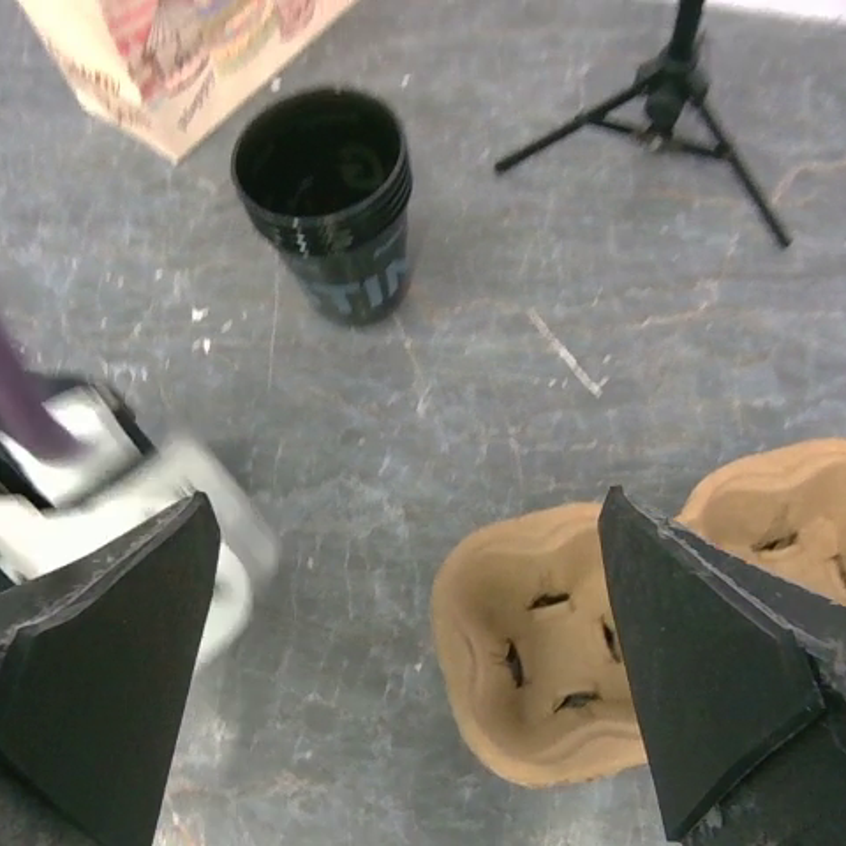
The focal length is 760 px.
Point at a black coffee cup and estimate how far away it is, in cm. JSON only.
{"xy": [323, 180], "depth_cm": 42.7}
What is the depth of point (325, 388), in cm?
45.6
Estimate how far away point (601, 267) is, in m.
0.47
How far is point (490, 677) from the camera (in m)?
0.32
